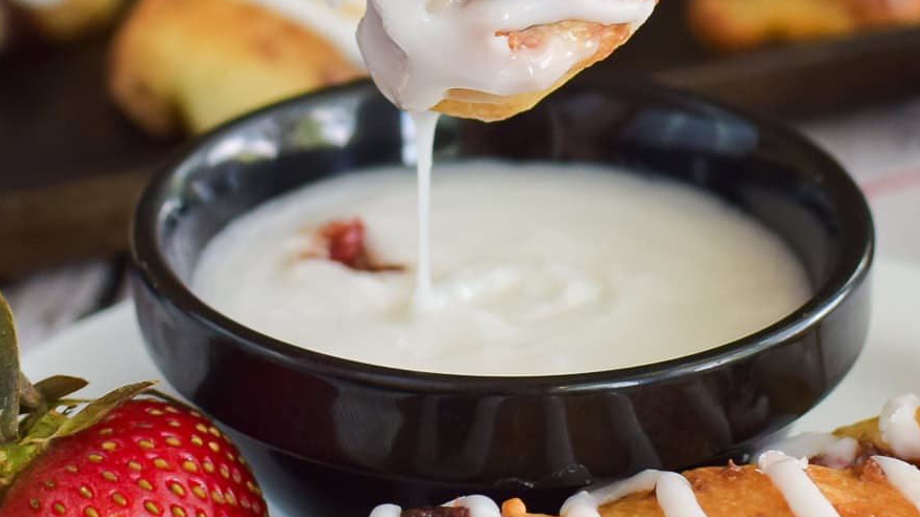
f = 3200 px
By my estimate, the white frosting in bowl seen at x=505, y=268 is 365 mm from the camera.
The camera sees the black ceramic bowl seen at x=502, y=415 at a depth of 328 mm.
The distance between the lens and pixel x=5, y=445 is 332 mm.
